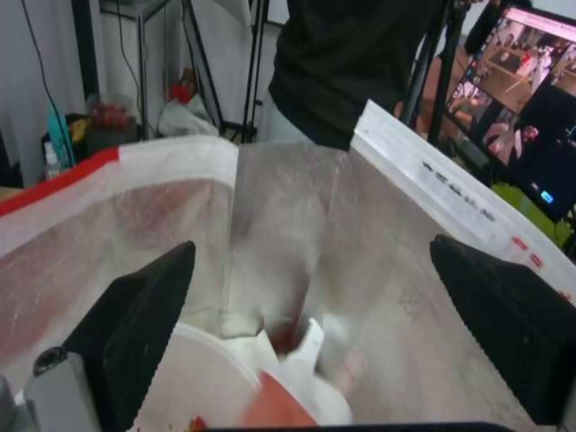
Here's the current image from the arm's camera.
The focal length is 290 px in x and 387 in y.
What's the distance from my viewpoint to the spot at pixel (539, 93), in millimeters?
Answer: About 979 millimeters.
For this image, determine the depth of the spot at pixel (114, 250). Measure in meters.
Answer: About 0.223 meters.
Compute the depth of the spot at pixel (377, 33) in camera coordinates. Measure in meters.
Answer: About 0.555 meters.
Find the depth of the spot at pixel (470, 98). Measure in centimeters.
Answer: About 122.0 centimeters.
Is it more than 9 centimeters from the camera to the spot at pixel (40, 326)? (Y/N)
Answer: Y.
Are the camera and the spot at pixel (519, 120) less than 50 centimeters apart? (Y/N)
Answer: N.
